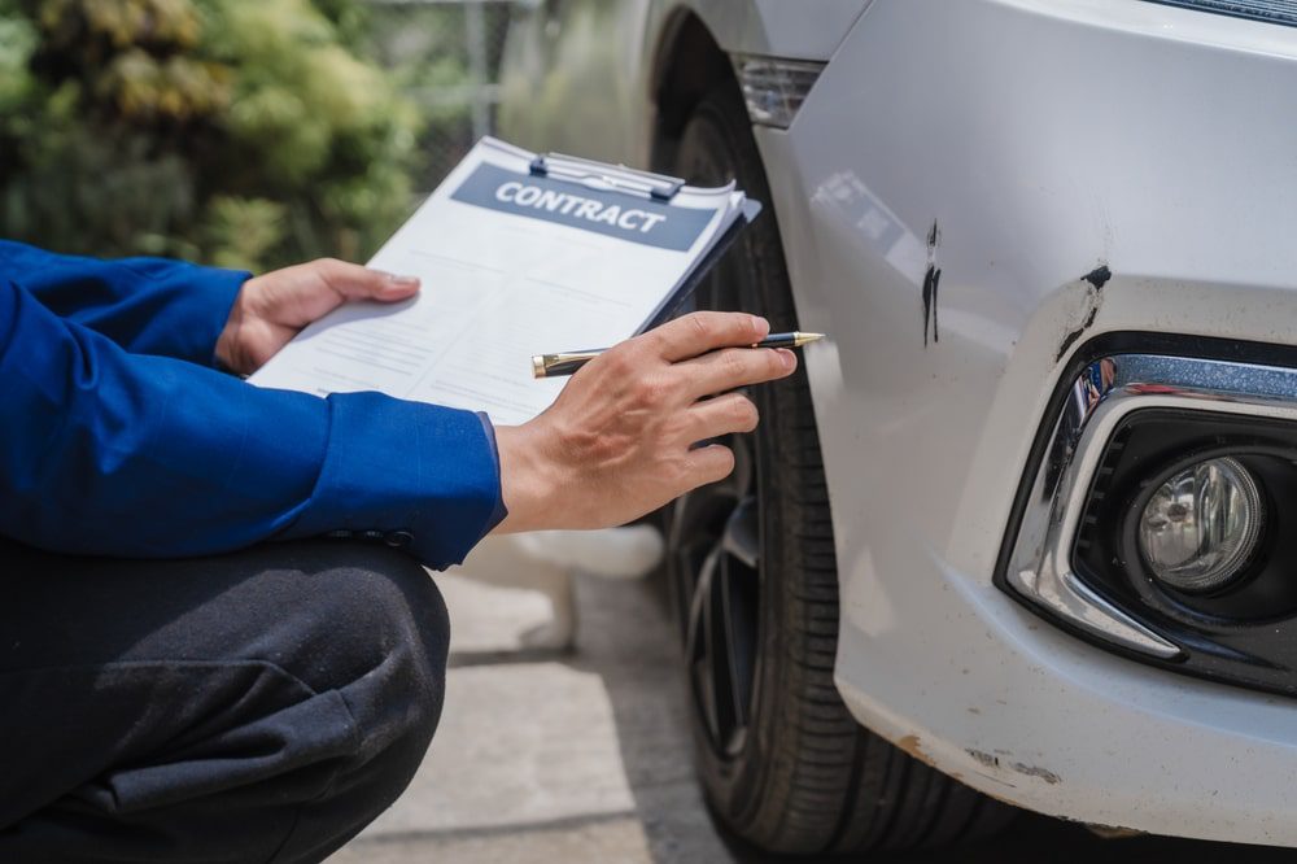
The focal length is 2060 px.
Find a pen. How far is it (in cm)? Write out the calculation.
Pixel: (584, 357)
Opposite edges: (532, 365), (822, 336)
Apparent span = sqrt((822 - 532)^2 + (365 - 336)^2) = 291 px
Physical span ≈ 15.5 cm
Distance from the camera = focal length * physical span / apparent span = 2060 * 15.5 / 291 = 109.7 cm
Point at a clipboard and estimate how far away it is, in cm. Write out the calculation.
Pixel: (519, 279)
Opposite edges: (262, 384), (737, 190)
Apparent span = sqrt((737 - 262)^2 + (384 - 190)^2) = 513 px
Physical span ≈ 29.8 cm
Distance from the camera = focal length * physical span / apparent span = 2060 * 29.8 / 513 = 119.7 cm
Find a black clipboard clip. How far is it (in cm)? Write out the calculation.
Pixel: (607, 175)
Opposite edges: (532, 161), (680, 188)
Apparent span = sqrt((680 - 532)^2 + (188 - 161)^2) = 150 px
Physical span ≈ 9.1 cm
Distance from the camera = focal length * physical span / apparent span = 2060 * 9.1 / 150 = 125.0 cm
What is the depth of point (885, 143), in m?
1.063
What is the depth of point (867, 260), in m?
1.070
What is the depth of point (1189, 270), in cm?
95.9
